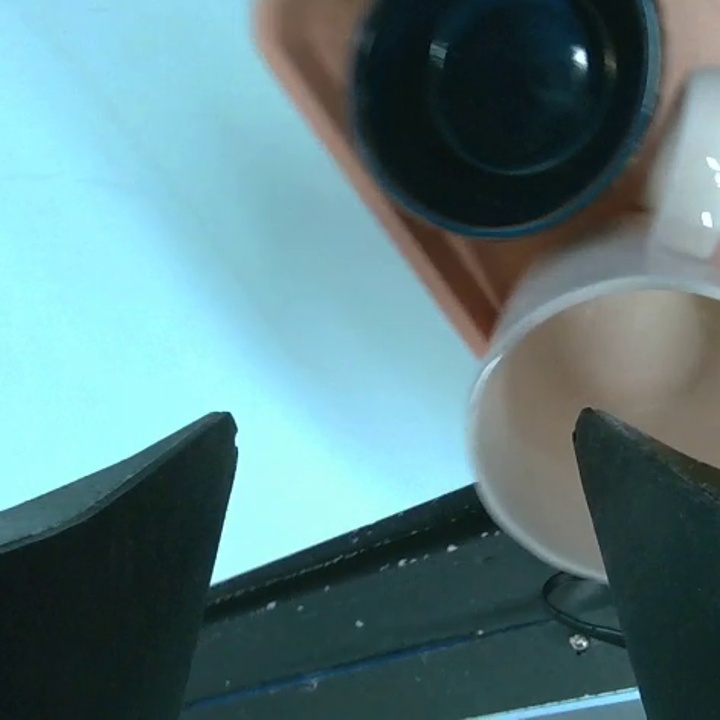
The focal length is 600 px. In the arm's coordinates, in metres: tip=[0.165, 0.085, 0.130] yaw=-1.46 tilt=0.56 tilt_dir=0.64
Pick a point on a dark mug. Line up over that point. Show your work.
Dark mug: pixel (504, 96)
Spot straight below the gripper: (472, 321)
Gap right in the image: about 0.006 m
Gap up in the image: about 0.076 m
Image right, in the arm's axes = (cos(yaw), sin(yaw)) = (cos(-1.46), sin(-1.46)) = (0.111, -0.994)
Image up, in the arm's axes = (-sin(yaw), cos(yaw)) = (0.994, 0.111)
Move = gap right * image right + gap up * image up = 0.006 * (0.111, -0.994) + 0.076 * (0.994, 0.111) = (0.076, 0.002) m
New position = tip + move = (0.165, 0.085) + (0.076, 0.002) = (0.241, 0.087) m
Distance to move = sqrt(0.076^2 + 0.002^2) = 0.076 m
Lined up before moving (within 0.02 m)? 0.076 >= 0.02, so no
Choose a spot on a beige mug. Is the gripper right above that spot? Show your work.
Beige mug: pixel (662, 400)
Spot straight below the gripper: (472, 321)
Gap right in the image: about 0.073 m
Gap up in the image: about -0.035 m
Image right, in the arm's axes = (cos(yaw), sin(yaw)) = (cos(-1.46), sin(-1.46)) = (0.111, -0.994)
Image up, in the arm's axes = (-sin(yaw), cos(yaw)) = (0.994, 0.111)
Move = gap right * image right + gap up * image up = 0.073 * (0.111, -0.994) + (-0.035) * (0.994, 0.111) = (-0.027, -0.076) m
New position = tip + move = (0.165, 0.085) + (-0.027, -0.076) = (0.138, 0.009) m
Distance to move = sqrt((-0.027)^2 + (-0.076)^2) = 0.081 m
Lined up (within 0.02 m)? 0.081 >= 0.02, so no
